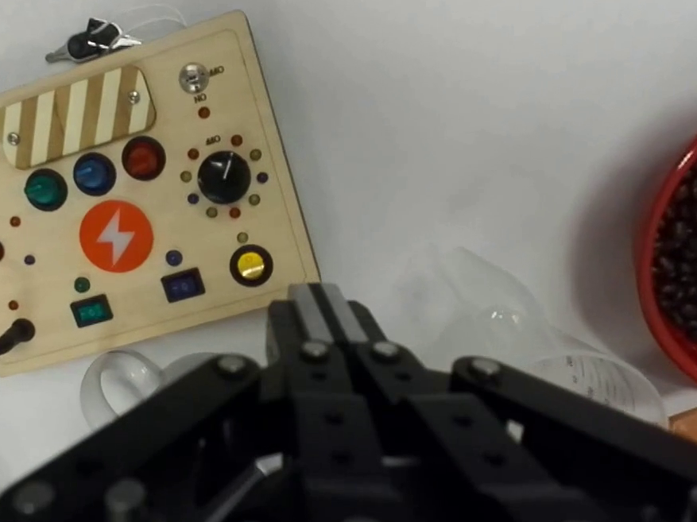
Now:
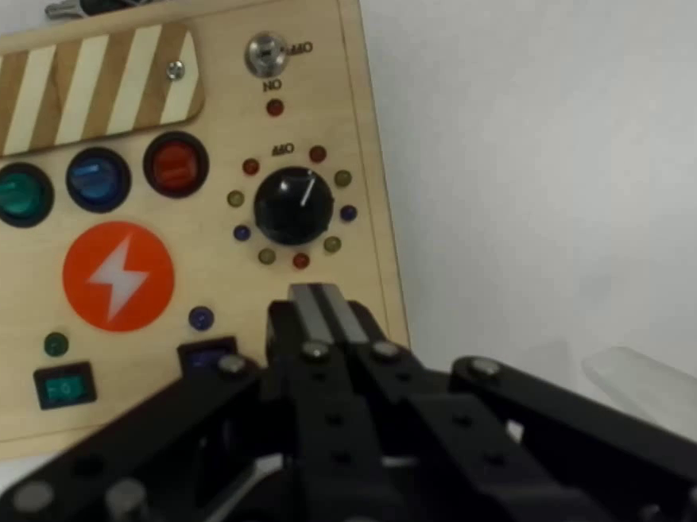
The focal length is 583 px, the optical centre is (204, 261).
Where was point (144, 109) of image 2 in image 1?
[117, 124]
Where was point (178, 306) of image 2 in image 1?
[157, 251]
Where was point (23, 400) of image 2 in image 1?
[66, 322]
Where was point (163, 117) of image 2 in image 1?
[130, 129]
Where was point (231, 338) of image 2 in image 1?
[195, 269]
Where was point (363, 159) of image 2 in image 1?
[267, 139]
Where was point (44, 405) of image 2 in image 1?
[79, 325]
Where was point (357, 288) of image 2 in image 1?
[274, 227]
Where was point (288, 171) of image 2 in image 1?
[217, 154]
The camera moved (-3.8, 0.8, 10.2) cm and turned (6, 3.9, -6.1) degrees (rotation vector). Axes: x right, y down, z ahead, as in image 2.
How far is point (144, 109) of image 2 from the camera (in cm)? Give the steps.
Match in image 1: (117, 124)
Lens distortion: small
With the camera's turn undone = (117, 124) rotated by (-6, -3.9, 6.1) degrees = (90, 175)
Shift in y = 175 − 109 = 66 px
Pixels from centre = 175 − 261 = -86 px
Depth = (focal length × move down − pixels from centre × move ahead) / shift = (583 × 0.8 − (-86) × 10.2) / 66 = (466.4 − (-877.2)) / 66 = 1343.6 / 66 = 20.4 cm
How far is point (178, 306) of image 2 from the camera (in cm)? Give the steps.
Match in image 1: (157, 251)
Lens distortion: small
With the camera's turn undone = (157, 251) rotated by (-6, -3.9, 6.1) degrees = (115, 305)
Shift in x = 115 − 178 = -63 px
Pixels from centre = 115 − 204 = -89 px
Depth = (focal length × move right − pixels from centre × move ahead) / shift = (583 × (-3.8) − (-89) × 10.2) / (-63) = (-2215.4 − (-907.8)) / (-63) = -1307.6 / (-63) = 20.8 cm
